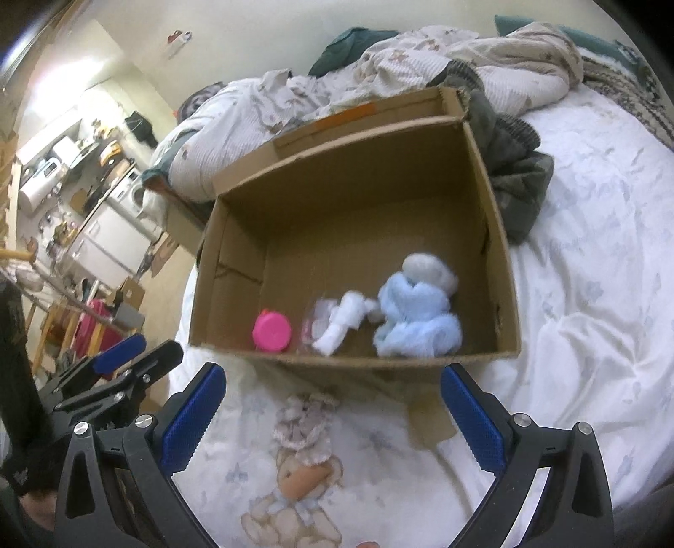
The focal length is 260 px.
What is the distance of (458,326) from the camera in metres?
0.18

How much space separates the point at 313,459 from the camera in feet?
0.65

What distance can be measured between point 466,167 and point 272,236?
274 mm

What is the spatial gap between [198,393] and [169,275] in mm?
2052

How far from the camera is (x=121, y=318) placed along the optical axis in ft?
4.36

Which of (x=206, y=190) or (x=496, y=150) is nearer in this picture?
(x=496, y=150)

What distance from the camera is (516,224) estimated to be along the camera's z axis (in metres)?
0.22

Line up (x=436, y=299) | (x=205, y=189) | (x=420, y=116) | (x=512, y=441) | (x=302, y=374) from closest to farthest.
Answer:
(x=512, y=441)
(x=436, y=299)
(x=302, y=374)
(x=420, y=116)
(x=205, y=189)

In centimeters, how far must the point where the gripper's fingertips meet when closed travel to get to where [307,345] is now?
15.3

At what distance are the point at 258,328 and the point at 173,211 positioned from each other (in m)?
0.77

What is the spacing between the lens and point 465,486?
0.14 meters

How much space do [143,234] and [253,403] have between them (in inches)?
116.70

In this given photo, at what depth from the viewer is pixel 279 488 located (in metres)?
0.20

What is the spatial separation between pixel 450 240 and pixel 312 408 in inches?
8.35

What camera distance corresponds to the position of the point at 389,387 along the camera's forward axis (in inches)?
8.76

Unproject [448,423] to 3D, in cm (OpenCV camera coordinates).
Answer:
(9.4, 10.9, 18.0)

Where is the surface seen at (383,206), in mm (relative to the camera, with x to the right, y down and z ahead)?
(57, -102, 295)

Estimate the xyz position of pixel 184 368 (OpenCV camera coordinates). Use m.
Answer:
(-0.241, 0.122, 0.352)

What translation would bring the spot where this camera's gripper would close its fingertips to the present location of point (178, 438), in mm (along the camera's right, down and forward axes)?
(-52, 11, -67)

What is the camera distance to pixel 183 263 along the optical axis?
1.69 meters

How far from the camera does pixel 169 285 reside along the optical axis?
1634 mm

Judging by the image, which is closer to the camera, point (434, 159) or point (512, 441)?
point (512, 441)

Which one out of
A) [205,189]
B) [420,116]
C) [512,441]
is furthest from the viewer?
[205,189]

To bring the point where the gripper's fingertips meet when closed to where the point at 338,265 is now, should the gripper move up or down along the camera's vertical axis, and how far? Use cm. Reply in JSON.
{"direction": "up", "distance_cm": 6.7}

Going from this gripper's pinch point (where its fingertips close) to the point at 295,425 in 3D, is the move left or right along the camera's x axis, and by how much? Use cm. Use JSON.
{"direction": "left", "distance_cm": 3.6}

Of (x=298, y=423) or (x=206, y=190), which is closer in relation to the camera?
(x=298, y=423)
